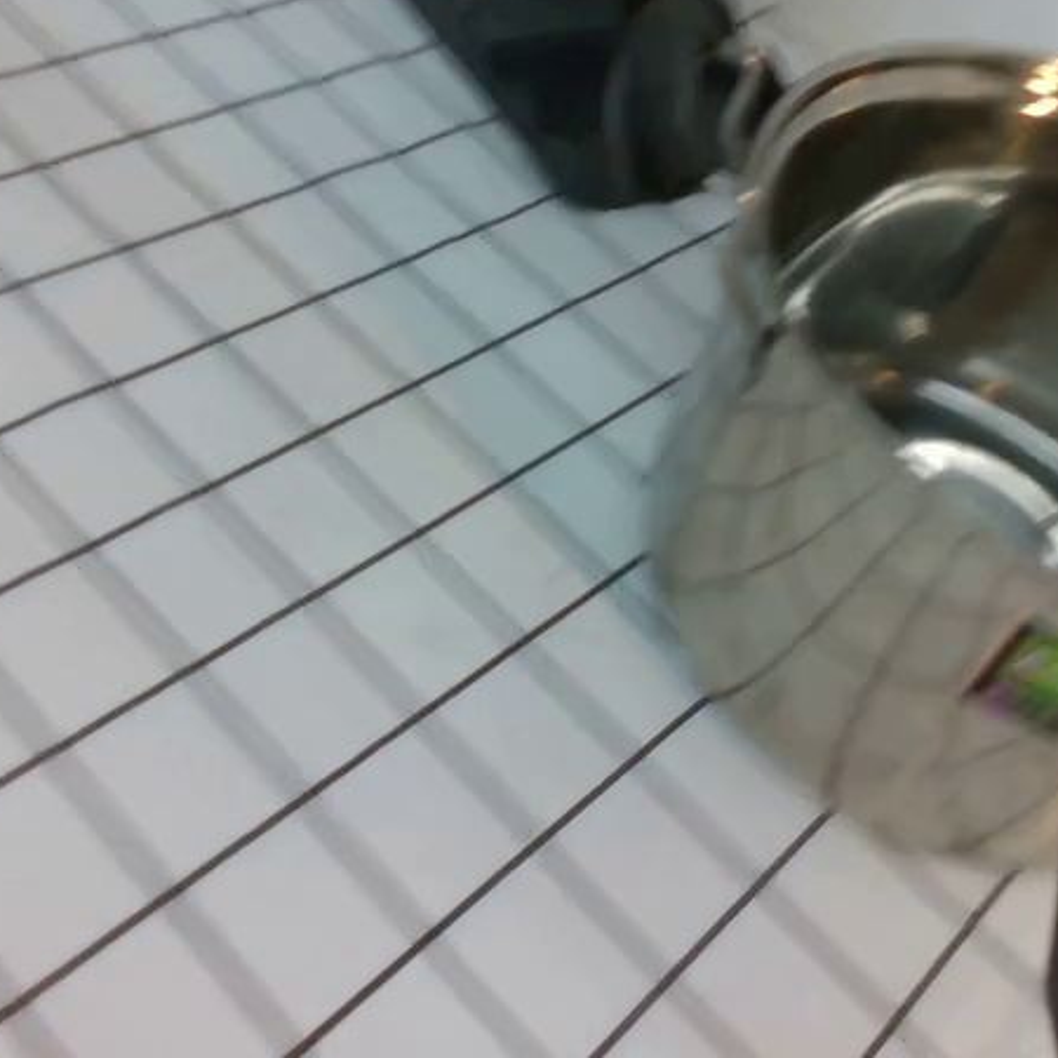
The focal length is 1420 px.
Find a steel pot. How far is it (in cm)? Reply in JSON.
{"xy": [1005, 551], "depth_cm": 31.4}
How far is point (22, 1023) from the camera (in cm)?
31.6
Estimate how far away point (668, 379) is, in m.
0.510
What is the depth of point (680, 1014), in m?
0.362
